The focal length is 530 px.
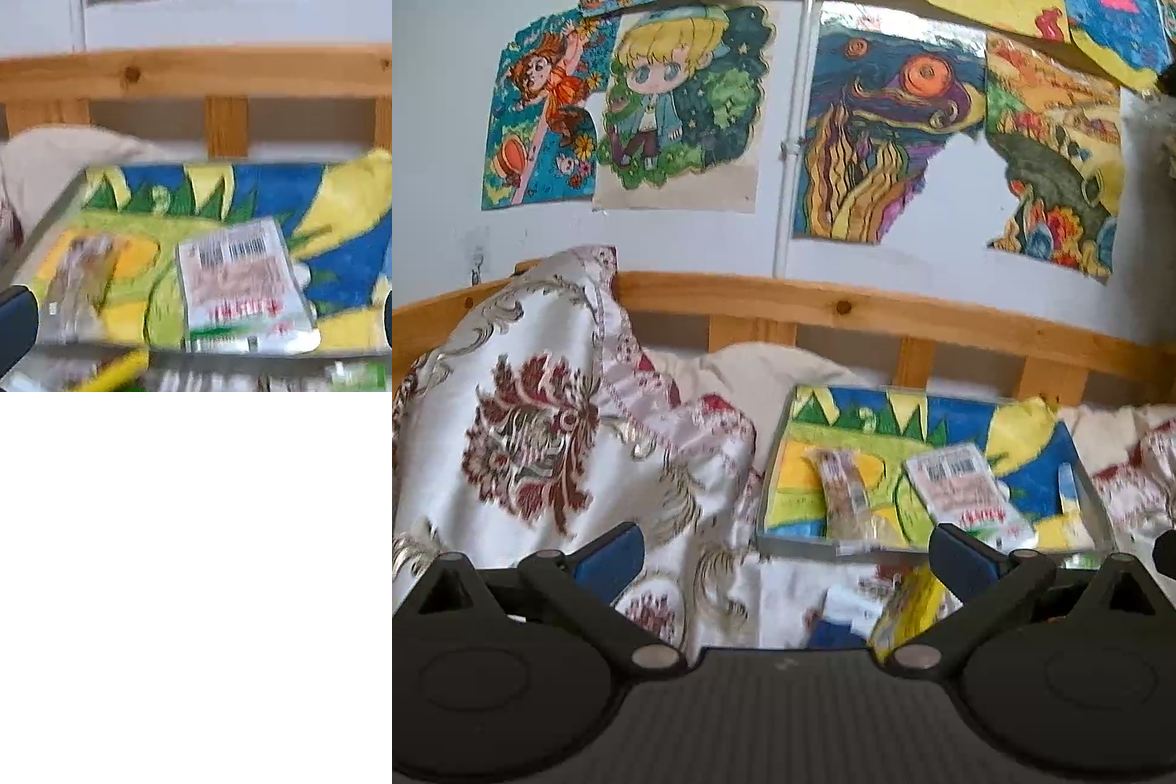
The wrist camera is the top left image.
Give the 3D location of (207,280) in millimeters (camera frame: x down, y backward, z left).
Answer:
(73, -462, -10)

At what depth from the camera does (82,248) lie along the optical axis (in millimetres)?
482

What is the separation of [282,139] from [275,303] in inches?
9.92

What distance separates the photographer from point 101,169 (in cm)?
61.8

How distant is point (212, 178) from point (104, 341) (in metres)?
0.25

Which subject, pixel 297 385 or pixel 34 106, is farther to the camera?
pixel 34 106

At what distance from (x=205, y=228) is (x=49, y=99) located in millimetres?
265

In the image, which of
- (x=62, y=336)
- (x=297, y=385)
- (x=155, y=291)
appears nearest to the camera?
(x=297, y=385)

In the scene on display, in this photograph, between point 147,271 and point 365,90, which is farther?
point 365,90

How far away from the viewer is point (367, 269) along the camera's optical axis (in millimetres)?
441

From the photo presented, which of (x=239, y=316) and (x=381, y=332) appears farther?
(x=239, y=316)

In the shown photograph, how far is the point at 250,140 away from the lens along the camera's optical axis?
0.62 metres

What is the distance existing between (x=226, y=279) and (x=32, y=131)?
1.068ft

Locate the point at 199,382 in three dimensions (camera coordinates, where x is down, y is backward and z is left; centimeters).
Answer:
(13.6, -37.7, -0.2)

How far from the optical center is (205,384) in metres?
0.37

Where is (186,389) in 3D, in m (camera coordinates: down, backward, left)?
(0.140, -0.372, 0.007)

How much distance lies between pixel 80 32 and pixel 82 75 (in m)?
0.09

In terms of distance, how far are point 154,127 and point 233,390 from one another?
14.18 inches

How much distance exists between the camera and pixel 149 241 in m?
0.54

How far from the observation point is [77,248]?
1.586ft

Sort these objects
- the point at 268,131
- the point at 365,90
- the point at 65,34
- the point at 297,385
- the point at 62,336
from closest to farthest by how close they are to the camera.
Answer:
the point at 297,385 → the point at 62,336 → the point at 365,90 → the point at 268,131 → the point at 65,34

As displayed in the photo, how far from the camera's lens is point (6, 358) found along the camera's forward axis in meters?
0.11

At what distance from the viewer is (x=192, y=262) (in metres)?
0.49
